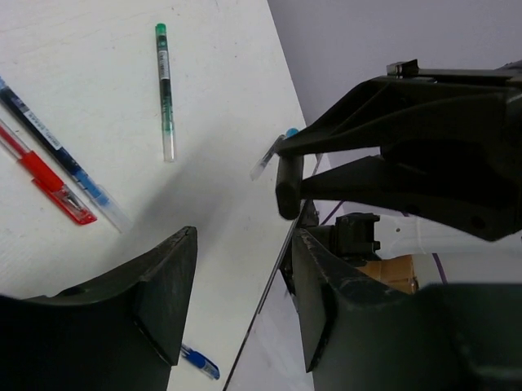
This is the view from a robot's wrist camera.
Ignoring sideways offset, the red pen at (46, 179) is ahead of the fingertips along the gripper's pointing direction by 65 mm.
Ignoring sideways offset, the green pen at (164, 68) is ahead of the fingertips along the gripper's pointing direction by 226 mm.
Relative to the gripper, the red pen at (46, 179) is on the left.
